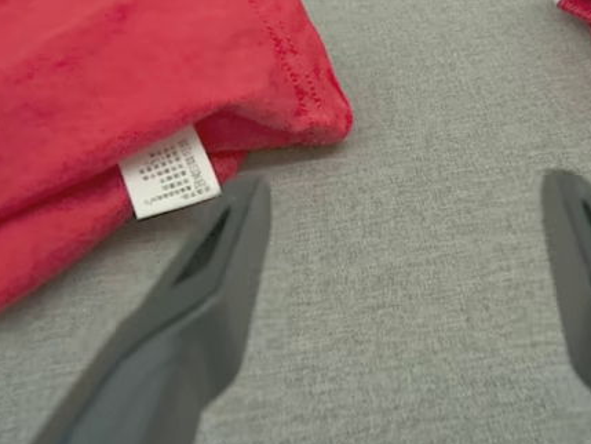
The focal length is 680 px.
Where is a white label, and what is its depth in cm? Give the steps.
Location: (168, 174)
Endpoints: (129, 190), (208, 159)
Size in pixels = sqrt((208 - 129)^2 + (190 - 159)^2) = 85 px
Real size: about 2.6 cm
Depth = focal length * real size / size in pixels = 680 * 2.6 / 85 = 20.8 cm
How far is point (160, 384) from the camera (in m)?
0.07
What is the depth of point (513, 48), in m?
0.29
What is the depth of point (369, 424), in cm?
16.8
